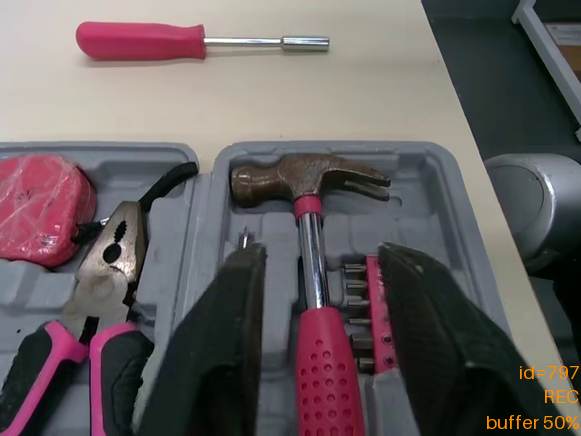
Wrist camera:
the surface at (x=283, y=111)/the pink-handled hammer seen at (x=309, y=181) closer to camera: the pink-handled hammer seen at (x=309, y=181)
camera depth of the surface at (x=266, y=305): 141 mm
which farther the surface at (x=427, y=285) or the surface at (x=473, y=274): the surface at (x=473, y=274)
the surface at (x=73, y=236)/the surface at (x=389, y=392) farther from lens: the surface at (x=73, y=236)
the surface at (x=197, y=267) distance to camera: 146 mm
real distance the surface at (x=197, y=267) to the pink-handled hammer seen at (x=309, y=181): 64 mm
